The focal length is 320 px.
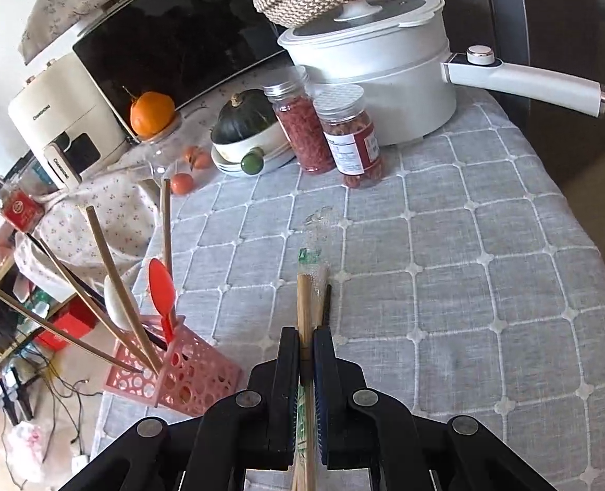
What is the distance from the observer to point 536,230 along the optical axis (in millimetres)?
261

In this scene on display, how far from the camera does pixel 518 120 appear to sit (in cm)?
43.5

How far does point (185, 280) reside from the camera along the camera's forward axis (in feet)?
1.342

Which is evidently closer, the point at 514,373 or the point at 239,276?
the point at 514,373

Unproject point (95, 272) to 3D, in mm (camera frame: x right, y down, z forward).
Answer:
(-520, 64, 685)

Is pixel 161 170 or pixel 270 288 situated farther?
pixel 161 170

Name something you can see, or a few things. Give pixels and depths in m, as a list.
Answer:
- grey checked tablecloth [460, 252]: 0.286 m

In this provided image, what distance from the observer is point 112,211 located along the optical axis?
2.015 ft

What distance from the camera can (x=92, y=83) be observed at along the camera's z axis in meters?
0.524

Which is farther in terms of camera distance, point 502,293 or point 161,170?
point 161,170

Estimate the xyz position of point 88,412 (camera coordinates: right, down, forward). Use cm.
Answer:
(-65.7, 50.3, 71.9)

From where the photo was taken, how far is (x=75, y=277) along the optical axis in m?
0.240

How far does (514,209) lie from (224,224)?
0.375 meters

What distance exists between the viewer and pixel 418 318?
0.265 metres

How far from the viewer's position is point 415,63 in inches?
12.38

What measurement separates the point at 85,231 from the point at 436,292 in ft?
2.344

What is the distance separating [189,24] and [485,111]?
515 mm

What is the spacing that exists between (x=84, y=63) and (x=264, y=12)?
1.118 feet
